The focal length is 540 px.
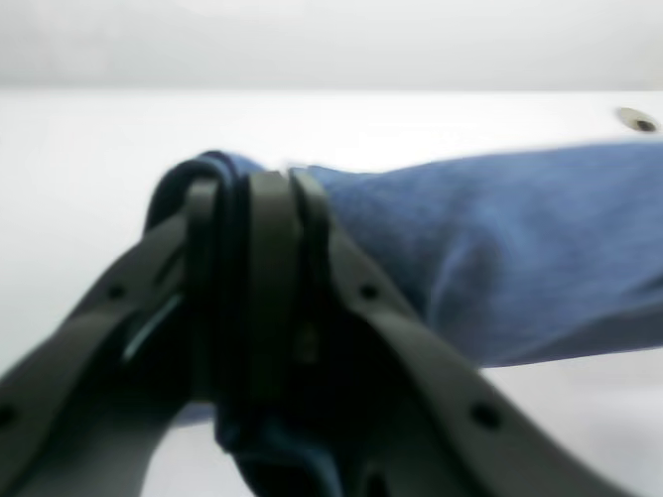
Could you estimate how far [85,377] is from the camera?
0.067 m

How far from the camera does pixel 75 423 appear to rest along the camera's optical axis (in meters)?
0.063

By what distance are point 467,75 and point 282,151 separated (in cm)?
34.0

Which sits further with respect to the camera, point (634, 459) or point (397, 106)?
point (397, 106)

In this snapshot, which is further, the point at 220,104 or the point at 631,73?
the point at 631,73

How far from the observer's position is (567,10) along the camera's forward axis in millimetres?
752

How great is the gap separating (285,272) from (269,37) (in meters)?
0.607

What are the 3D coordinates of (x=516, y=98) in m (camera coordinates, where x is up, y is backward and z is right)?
(0.200, -0.759, 0.241)

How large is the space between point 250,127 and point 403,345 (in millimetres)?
546

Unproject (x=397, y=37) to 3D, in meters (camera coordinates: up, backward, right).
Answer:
(0.270, -0.703, 0.081)

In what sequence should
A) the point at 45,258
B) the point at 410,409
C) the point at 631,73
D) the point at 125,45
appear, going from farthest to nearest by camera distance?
1. the point at 631,73
2. the point at 125,45
3. the point at 45,258
4. the point at 410,409

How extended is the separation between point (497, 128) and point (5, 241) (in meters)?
0.570

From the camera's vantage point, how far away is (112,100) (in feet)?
1.853

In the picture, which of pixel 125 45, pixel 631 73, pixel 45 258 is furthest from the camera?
pixel 631 73

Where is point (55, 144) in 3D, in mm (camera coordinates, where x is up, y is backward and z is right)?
(103, -497, -273)

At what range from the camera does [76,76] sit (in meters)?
0.593

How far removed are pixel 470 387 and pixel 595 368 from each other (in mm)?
464

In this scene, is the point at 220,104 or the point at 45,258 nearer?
the point at 45,258

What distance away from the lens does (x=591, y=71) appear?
32.92 inches

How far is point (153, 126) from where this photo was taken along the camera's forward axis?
55.4cm

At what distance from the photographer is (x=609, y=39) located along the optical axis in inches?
31.64

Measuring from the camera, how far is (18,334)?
0.361 m

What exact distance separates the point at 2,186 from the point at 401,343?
48.1 centimetres
